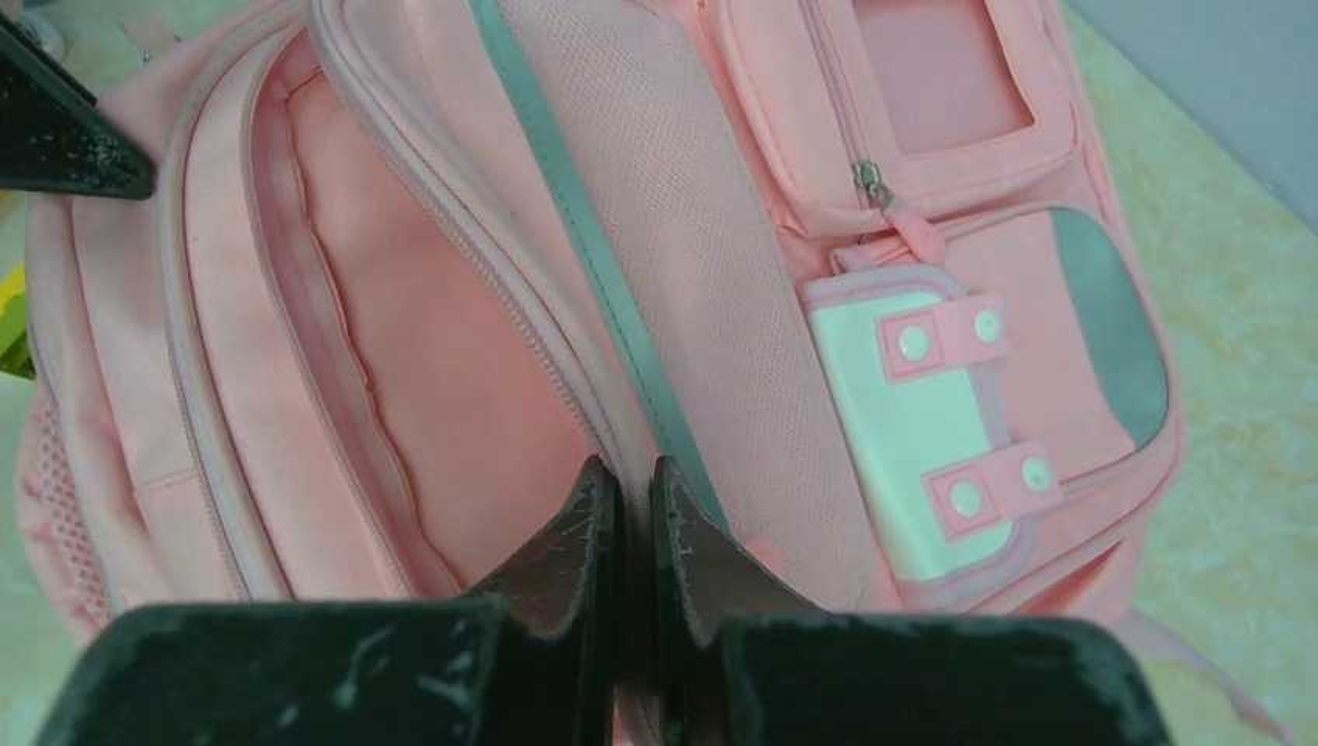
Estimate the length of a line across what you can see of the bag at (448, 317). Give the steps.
True span ~ 38.2 cm
Edges: (33, 321), (1153, 311)
Span in pixels = sqrt((1153 - 33)**2 + (321 - 311)**2) = 1120 px
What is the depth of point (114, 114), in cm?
18.8
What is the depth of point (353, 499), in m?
0.17
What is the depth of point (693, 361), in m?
0.17
